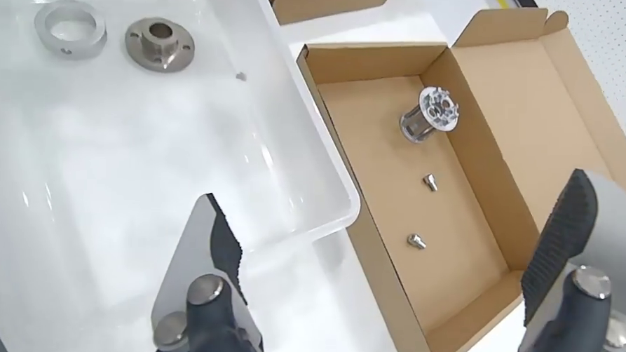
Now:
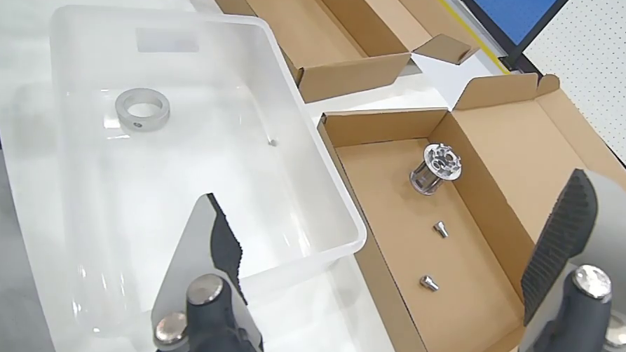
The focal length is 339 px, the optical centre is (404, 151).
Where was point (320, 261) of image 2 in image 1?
[310, 238]
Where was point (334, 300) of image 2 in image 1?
[319, 265]
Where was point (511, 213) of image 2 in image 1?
[505, 168]
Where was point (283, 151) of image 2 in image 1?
[254, 88]
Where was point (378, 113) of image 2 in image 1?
[369, 47]
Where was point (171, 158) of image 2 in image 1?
[113, 96]
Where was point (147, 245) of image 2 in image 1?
[93, 207]
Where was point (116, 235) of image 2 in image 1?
[52, 197]
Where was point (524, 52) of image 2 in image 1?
out of view
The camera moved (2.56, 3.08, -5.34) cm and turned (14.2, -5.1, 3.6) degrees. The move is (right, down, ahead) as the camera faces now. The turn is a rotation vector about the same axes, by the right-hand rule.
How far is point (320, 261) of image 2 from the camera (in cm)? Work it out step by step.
Match in image 1: (310, 238)
Lens distortion: small
Without the rotation = (310, 238) rotated by (-14.2, 5.1, -3.6) degrees = (343, 338)
Shift in y = 338 - 261 = 77 px
Pixels from centre = 338 - 151 = 187 px
Depth = (focal length * move down - pixels from centre * move ahead) / shift = (339 * 3.08 - 187 * (-5.34)) / 77 = (1044.12 - (-998.58)) / 77 = 2042.7 / 77 = 26.5 cm
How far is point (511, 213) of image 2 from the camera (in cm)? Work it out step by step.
Match in image 1: (505, 168)
Lens distortion: small
Without the rotation = (505, 168) rotated by (-14.2, 5.1, -3.6) degrees = (548, 249)
Shift in x = 548 - 511 = 37 px
Pixels from centre = 548 - 404 = 144 px
Depth = (focal length * move right - pixels from centre * move ahead) / shift = (339 * 2.56 - 144 * (-5.34)) / 37 = (867.84 - (-768.96)) / 37 = 1636.8 / 37 = 44.2 cm
